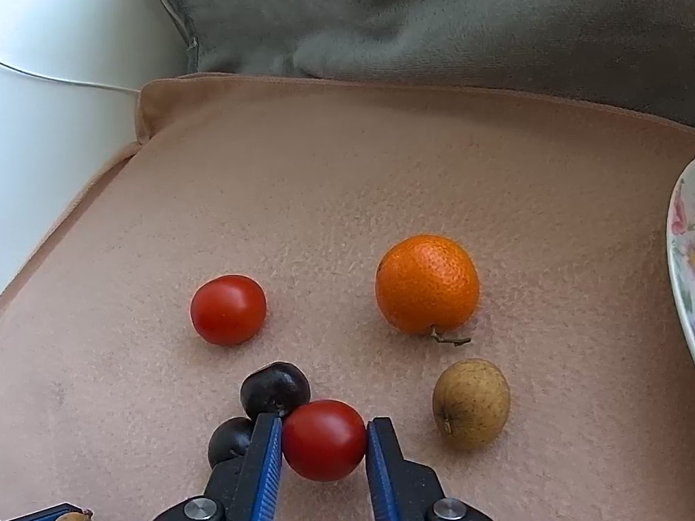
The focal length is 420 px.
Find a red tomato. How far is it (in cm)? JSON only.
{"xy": [325, 432], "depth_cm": 11.7}
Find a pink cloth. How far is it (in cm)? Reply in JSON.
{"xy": [85, 391], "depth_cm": 20.1}
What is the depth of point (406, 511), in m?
0.08
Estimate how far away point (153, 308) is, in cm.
21.8
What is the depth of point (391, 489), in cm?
8.8
